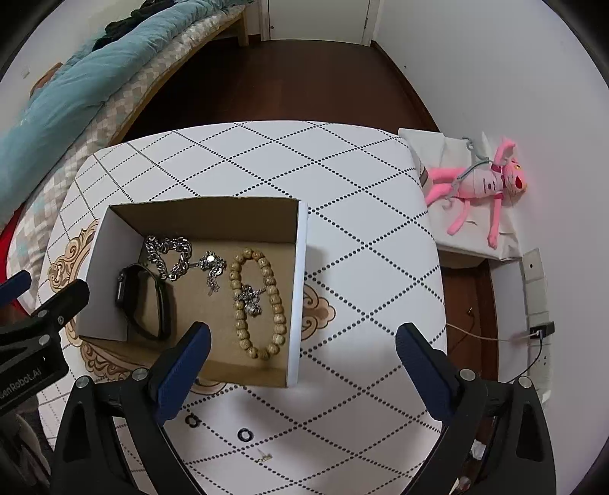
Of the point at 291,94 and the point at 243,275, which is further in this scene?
the point at 291,94

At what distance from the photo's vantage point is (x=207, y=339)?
100mm

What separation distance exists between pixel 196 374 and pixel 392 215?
8.82 inches

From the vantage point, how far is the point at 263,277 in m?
0.203

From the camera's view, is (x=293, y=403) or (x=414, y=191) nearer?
(x=293, y=403)

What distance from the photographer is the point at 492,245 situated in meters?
0.485

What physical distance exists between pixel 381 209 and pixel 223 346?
0.667ft

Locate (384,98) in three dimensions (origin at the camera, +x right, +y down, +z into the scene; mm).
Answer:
(438, -867, 1000)

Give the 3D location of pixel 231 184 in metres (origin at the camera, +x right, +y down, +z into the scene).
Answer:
(-0.079, -0.081, 0.239)

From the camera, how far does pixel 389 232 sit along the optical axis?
22.5cm

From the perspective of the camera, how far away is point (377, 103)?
0.975 meters

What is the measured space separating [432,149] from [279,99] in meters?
0.765

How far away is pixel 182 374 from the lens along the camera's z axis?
7.4 cm

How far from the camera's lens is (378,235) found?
0.734 ft

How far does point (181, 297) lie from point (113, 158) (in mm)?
283

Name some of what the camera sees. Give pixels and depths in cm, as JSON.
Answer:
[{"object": "small silver charm", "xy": [251, 299], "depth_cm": 19.6}]

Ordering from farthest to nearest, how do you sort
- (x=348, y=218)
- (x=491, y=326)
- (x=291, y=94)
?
1. (x=291, y=94)
2. (x=491, y=326)
3. (x=348, y=218)

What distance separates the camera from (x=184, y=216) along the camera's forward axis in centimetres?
17.1
